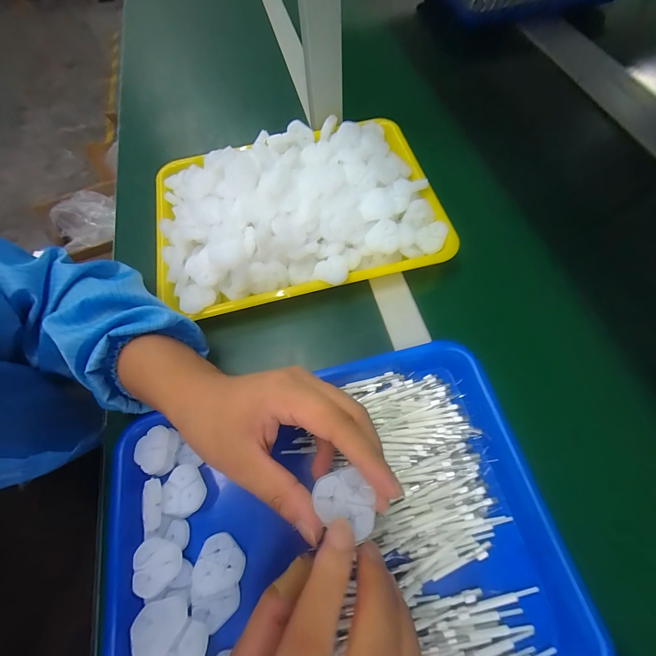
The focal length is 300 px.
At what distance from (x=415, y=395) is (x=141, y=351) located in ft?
0.778

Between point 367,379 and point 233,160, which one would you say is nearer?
point 367,379

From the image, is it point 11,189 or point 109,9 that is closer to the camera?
point 11,189

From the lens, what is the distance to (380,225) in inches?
12.72

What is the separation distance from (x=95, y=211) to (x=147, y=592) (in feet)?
2.466

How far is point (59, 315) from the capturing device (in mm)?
235

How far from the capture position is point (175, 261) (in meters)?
0.334

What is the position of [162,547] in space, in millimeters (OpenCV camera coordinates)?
(-130, 172, 235)

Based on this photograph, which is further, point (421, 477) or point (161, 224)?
point (161, 224)

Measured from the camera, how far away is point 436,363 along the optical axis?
291 millimetres

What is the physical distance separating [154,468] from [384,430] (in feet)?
0.652

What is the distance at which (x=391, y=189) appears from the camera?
1.110 feet

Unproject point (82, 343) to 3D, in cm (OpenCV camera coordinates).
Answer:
(-18.7, 1.2, 22.8)

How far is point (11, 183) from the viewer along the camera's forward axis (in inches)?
49.34

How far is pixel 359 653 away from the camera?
127 millimetres

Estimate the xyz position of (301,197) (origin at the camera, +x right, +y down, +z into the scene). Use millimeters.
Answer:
(-29, -143, 328)

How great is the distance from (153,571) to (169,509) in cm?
4.1

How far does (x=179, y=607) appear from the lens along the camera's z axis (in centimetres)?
22.1

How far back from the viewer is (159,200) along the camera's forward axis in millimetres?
376

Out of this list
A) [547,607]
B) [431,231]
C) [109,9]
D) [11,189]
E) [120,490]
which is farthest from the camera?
[109,9]

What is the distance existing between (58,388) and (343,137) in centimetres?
39.9

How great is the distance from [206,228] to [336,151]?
176 mm

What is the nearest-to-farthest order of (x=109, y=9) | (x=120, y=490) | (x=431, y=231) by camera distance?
(x=120, y=490)
(x=431, y=231)
(x=109, y=9)
